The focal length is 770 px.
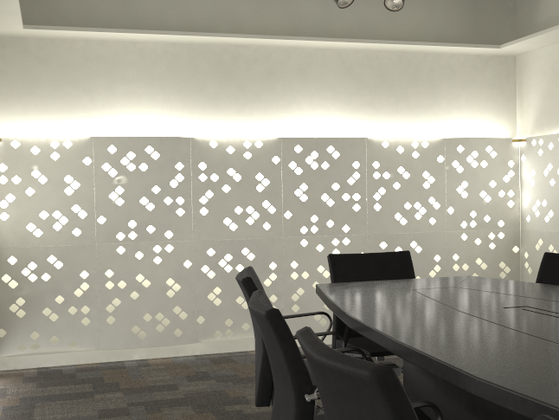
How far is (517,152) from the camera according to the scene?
217 inches

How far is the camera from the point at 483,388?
1.51m

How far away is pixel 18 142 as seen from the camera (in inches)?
184

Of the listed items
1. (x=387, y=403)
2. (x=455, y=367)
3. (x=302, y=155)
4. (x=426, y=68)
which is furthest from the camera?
(x=426, y=68)

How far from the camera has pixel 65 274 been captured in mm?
4619

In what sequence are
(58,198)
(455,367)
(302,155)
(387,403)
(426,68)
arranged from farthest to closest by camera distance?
(426,68) → (302,155) → (58,198) → (455,367) → (387,403)

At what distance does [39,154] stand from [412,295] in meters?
2.72

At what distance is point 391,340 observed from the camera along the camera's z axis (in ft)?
6.47

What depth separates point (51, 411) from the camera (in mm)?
3724

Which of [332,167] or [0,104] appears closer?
[0,104]

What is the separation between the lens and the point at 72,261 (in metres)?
4.63

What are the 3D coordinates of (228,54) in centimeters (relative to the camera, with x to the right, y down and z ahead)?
(-34, -101, 504)

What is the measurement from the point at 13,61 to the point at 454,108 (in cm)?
300

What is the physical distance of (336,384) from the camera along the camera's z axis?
134 cm

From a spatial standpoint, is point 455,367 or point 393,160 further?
point 393,160

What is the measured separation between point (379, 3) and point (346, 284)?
2.81 meters

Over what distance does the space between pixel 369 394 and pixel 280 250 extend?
3776 mm

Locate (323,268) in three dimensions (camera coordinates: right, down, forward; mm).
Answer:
(300, 404, 5249)

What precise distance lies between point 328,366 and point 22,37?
3.96 metres

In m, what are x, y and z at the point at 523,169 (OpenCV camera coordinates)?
(1.74, -0.29, 5.48)

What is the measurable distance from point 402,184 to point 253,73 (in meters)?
1.26

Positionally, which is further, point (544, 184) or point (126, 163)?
point (544, 184)

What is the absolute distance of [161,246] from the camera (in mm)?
4809
